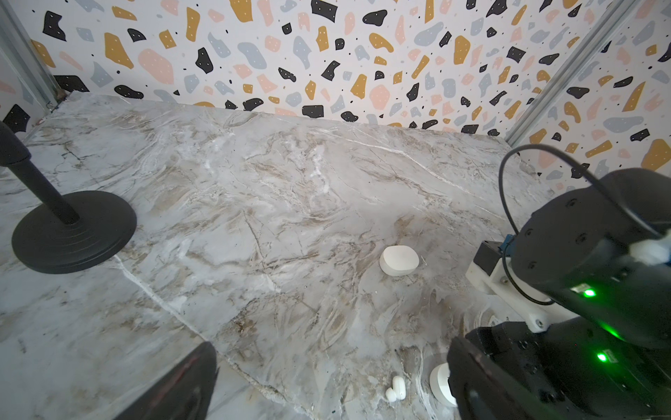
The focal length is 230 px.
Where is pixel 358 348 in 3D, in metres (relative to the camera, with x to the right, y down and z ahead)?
(0.034, 0.148, 0.293)

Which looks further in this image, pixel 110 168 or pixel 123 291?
pixel 110 168

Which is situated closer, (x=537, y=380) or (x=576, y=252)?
(x=576, y=252)

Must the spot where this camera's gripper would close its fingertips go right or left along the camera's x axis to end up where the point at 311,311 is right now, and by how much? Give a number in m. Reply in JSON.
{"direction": "left", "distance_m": 0.025}

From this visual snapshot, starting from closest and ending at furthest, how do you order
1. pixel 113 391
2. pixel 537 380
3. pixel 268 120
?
pixel 537 380 → pixel 113 391 → pixel 268 120

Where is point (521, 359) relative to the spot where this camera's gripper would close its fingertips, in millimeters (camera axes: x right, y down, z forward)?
(143, 45, 81)

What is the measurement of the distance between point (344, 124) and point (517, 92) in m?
0.520

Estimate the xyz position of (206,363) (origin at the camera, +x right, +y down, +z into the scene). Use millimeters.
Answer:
(-46, 49, 87)

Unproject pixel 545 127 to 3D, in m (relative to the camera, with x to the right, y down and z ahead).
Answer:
(0.645, -0.264, 0.705)

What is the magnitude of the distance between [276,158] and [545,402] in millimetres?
468

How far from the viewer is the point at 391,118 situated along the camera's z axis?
0.670m

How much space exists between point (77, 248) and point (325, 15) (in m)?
0.543

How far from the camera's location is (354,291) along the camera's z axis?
337mm

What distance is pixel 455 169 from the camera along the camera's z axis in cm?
58.9

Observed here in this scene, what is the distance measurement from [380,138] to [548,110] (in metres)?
0.538

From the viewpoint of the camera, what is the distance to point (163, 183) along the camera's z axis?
1.249 ft

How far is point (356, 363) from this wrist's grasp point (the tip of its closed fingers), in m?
0.219

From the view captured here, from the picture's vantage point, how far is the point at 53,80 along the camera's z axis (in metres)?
0.460

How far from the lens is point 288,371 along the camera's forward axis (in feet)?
0.866

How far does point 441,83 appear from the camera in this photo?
24.36 inches

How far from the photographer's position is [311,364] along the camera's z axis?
0.272m

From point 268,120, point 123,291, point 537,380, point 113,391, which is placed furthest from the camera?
point 268,120

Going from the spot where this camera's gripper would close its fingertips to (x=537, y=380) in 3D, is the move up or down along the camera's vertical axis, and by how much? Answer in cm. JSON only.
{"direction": "down", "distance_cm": 5.6}

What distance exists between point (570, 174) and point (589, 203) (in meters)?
0.762

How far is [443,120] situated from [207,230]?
69.5 centimetres

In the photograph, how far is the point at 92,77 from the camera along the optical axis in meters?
0.471
